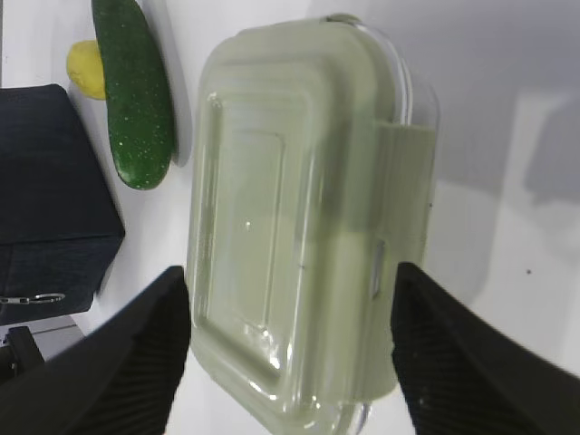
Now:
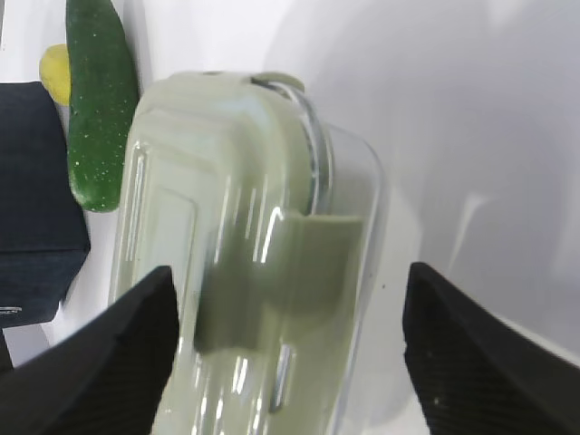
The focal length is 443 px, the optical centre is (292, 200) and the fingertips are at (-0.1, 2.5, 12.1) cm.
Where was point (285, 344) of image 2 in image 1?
[381, 236]
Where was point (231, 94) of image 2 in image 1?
[313, 33]
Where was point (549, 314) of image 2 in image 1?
out of view
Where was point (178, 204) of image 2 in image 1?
[262, 140]
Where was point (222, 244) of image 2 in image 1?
[316, 161]
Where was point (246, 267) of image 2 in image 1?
[340, 178]
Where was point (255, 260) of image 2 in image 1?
[350, 167]
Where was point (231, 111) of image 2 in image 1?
[316, 47]
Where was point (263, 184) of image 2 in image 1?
[353, 102]
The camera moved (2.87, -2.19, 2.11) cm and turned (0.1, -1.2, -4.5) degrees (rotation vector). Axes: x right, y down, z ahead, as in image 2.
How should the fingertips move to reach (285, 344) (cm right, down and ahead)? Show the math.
Same point in image 1: (381, 236)
Lens distortion: small
Without the rotation = (381, 236) rotated by (-0.1, 1.2, 4.5) degrees = (388, 244)
Shift in x = 388 - 285 = 103 px
Pixels from centre = 388 - 292 = 96 px
Depth = (focal length * move right - pixels from centre * move ahead) / shift = (443 * 2.87 - 96 * 2.11) / 103 = (1271.41 - 202.56) / 103 = 1068.85 / 103 = 10.4 cm
Right of the camera = (x - centre x) * depth / focal length = (285 - 292) * 10.4 / 443 = -0.2 cm
Down from the camera = (y - centre y) * depth / focal length = (344 - 200) * 10.4 / 443 = 3.4 cm
Offset = (right, down, depth) - fingertips = (-0.2, 3.4, 10.4) - (-0.1, 2.5, 12.1) = (-0.1, 0.9, -1.7) cm
Would closing now pinch that exact spot? yes
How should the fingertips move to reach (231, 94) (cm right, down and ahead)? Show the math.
Same point in image 1: (313, 33)
Lens distortion: small
Without the rotation = (313, 33) rotated by (-0.1, 1.2, 4.5) degrees = (335, 36)
Shift in x = 335 - 231 = 104 px
Pixels from centre = 335 - 292 = 43 px
Depth = (focal length * move right - pixels from centre * move ahead) / shift = (443 * 2.87 - 43 * 2.11) / 104 = (1271.41 - 90.73) / 104 = 1180.68 / 104 = 11.4 cm
Right of the camera = (x - centre x) * depth / focal length = (231 - 292) * 11.4 / 443 = -1.6 cm
Down from the camera = (y - centre y) * depth / focal length = (94 - 200) * 11.4 / 443 = -2.7 cm
Offset = (right, down, depth) - fingertips = (-1.6, -2.7, 11.4) - (-0.1, 2.5, 12.1) = (-1.5, -5.2, -0.7) cm
Would closing now pinch that exact spot? no
